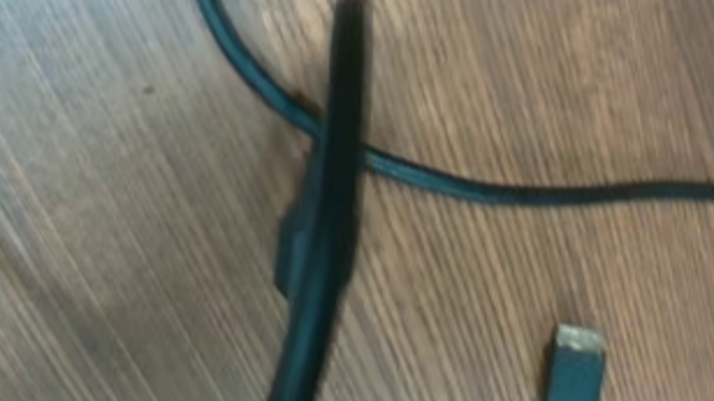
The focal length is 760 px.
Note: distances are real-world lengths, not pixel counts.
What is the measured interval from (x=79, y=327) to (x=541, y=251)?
0.431 ft

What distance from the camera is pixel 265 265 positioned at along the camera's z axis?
0.205m

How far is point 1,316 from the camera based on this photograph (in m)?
0.192

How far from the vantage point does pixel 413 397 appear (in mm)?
225

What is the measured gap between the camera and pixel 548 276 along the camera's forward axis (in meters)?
0.225

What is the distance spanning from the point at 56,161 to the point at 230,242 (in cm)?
5.0

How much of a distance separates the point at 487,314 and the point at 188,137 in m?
0.100

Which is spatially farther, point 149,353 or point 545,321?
point 545,321

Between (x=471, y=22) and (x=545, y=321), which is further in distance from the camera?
(x=545, y=321)

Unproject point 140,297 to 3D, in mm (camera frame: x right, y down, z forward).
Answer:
(-59, 27, 199)

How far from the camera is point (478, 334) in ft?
0.738

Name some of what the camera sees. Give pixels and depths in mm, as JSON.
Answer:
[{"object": "small plug", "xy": [576, 365], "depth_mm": 227}]

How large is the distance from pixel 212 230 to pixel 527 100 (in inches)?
3.62

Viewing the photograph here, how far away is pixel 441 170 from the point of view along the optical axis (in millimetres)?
210

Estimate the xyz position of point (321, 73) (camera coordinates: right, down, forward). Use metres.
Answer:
(-0.010, -0.033, 0.196)

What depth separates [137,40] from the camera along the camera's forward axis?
183mm

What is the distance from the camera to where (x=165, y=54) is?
0.609 feet

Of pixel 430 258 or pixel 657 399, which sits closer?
pixel 430 258
